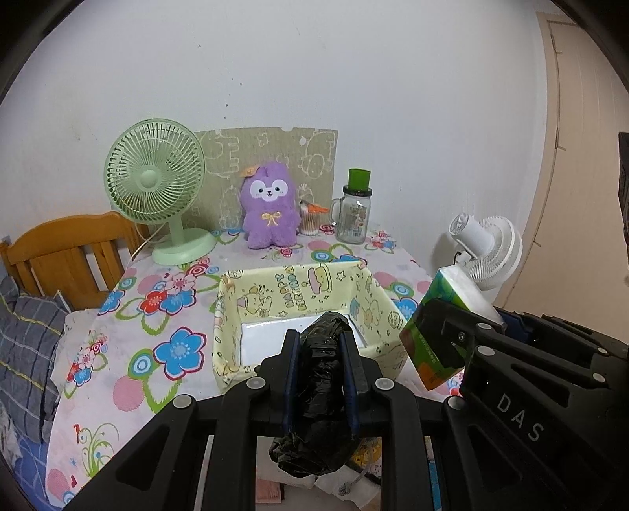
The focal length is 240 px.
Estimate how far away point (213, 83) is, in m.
0.426
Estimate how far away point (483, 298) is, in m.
0.116
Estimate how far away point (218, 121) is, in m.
0.492
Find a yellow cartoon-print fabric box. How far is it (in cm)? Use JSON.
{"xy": [258, 295], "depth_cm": 31.9}
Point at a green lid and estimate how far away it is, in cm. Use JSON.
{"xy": [359, 176], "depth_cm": 53.0}
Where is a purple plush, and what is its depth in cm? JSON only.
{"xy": [267, 194], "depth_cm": 54.1}
